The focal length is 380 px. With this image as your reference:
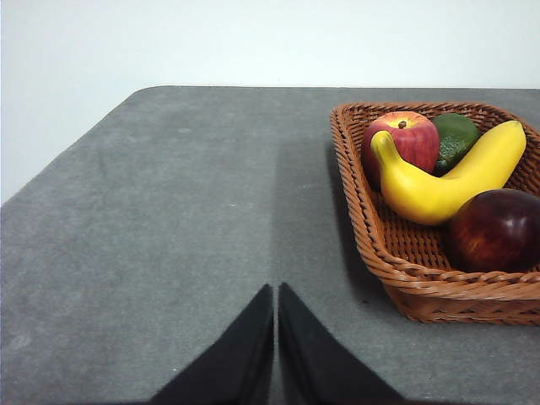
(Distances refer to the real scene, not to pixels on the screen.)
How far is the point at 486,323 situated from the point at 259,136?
1.148 feet

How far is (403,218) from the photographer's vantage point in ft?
1.108

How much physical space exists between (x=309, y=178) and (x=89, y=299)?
24.3 cm

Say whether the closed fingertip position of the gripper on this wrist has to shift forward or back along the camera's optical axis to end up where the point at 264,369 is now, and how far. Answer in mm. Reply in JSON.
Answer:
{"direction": "back", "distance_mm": 26}

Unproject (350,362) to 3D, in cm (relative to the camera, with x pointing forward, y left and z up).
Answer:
(7.8, -1.5, -3.2)

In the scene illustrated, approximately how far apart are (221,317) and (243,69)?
525mm

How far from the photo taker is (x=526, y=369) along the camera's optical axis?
0.747 feet

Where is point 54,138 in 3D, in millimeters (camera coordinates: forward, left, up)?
(757, 436, 126)

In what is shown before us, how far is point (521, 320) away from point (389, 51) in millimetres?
538

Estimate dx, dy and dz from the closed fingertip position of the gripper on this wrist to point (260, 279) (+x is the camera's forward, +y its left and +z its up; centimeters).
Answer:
(16.6, 1.3, -2.8)

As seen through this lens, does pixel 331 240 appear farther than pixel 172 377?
Yes

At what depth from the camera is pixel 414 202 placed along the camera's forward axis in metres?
0.288

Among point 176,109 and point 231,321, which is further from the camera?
point 176,109

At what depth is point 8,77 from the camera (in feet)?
2.263

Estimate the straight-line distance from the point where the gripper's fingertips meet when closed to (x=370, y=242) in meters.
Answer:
0.122

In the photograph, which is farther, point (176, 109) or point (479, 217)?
point (176, 109)

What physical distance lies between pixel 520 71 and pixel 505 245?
1.901 feet

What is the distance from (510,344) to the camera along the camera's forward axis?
0.243 m

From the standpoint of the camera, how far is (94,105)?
0.720 meters

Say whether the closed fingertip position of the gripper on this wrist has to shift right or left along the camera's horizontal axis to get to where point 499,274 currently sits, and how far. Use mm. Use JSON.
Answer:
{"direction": "right", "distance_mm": 119}

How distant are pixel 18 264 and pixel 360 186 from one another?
0.893 feet

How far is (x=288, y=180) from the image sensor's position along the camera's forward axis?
1.365 feet

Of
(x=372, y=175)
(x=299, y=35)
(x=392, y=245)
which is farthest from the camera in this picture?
(x=299, y=35)

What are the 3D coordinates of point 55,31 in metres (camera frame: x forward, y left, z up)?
(0.649, 0.373, 0.290)

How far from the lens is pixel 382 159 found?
284mm

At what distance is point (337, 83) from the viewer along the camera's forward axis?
27.31 inches

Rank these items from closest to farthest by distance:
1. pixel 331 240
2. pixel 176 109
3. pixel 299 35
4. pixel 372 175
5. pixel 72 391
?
pixel 72 391, pixel 331 240, pixel 372 175, pixel 176 109, pixel 299 35
